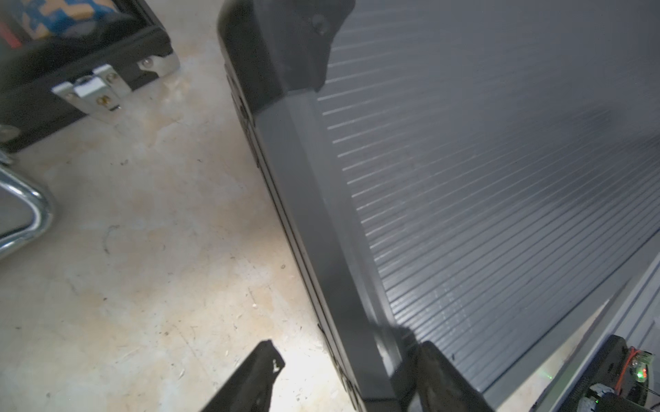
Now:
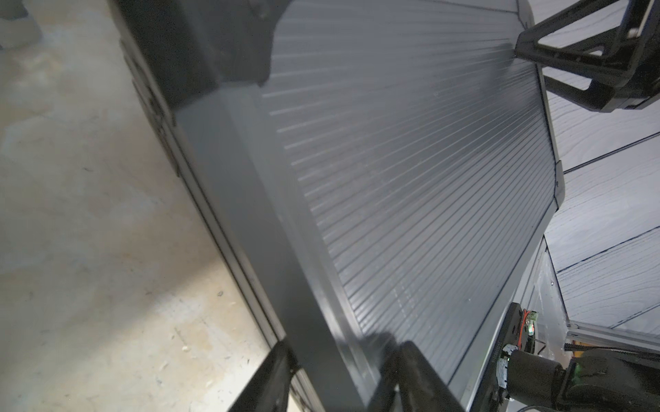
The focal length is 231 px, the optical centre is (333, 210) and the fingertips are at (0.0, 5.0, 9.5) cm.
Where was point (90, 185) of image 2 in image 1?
[201, 172]
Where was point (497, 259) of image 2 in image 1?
[576, 278]
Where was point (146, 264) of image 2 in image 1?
[233, 235]
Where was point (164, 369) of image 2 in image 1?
[239, 318]
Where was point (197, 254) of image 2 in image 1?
[268, 232]
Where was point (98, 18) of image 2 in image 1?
[213, 47]
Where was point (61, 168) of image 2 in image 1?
[184, 159]
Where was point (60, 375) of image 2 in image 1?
[177, 305]
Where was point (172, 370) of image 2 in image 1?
[244, 321]
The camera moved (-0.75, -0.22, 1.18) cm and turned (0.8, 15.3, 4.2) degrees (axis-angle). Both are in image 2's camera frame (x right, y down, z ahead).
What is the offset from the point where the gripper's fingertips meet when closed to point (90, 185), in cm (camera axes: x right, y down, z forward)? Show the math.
Match in image 1: (201, 172)
Lens distortion: small
With the camera's turn undone = (201, 172) rotated by (-0.8, -15.3, -4.2) degrees = (99, 182)
Parallax in x = 99 - 90 = 9 px, too small to triangulate
Estimated depth ≈ 11.0 cm
Right of the camera = (x - centre x) × depth / focal length = (90 - 333) × 11.0 / 231 = -11.6 cm
Down from the camera = (y - centre y) × depth / focal length = (185 - 210) × 11.0 / 231 = -1.2 cm
From the fingertips = (right, down, depth) - fingertips = (-11.6, -1.2, 11.0) - (0.0, 5.0, 9.5) = (-11.6, -6.2, 1.5) cm
Would the fingertips close on that exact spot? no
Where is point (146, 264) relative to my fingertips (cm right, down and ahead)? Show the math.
Match in image 1: (233, 235)
Lens distortion: small, but non-square pixels can throw off triangulation
Estimated depth ≈ 12.0 cm
Right of the camera ≈ -9.7 cm
Down from the camera ≈ 2.6 cm
From the fingertips = (right, down, depth) - fingertips = (-9.7, 2.6, 12.0) - (0.0, 5.0, 9.5) = (-9.7, -2.4, 2.5) cm
Would the fingertips close on that exact spot? no
